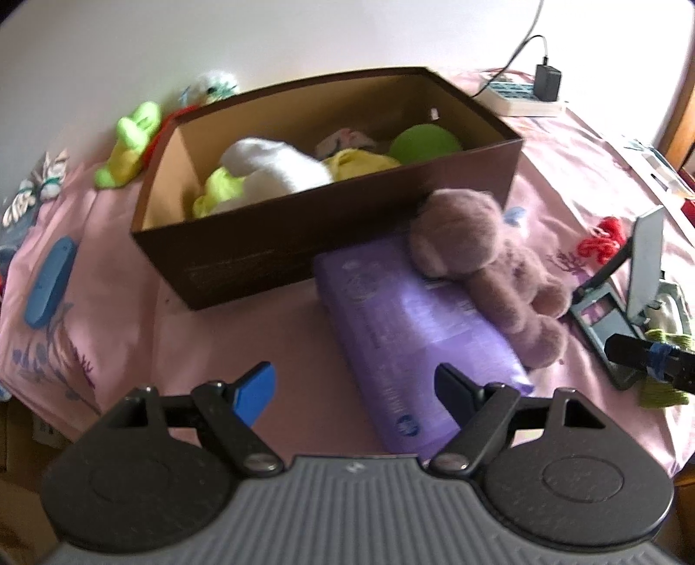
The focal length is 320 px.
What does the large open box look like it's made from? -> It seems to be made of cardboard.
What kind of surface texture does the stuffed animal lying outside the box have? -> Soft and fuzzy.
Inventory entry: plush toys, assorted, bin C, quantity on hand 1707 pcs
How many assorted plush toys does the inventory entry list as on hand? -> 1707 pcs
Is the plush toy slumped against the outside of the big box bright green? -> No, it's a dusty pinkish brown.
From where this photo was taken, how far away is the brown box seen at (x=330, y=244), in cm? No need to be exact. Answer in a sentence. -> It's about 24 cm away.
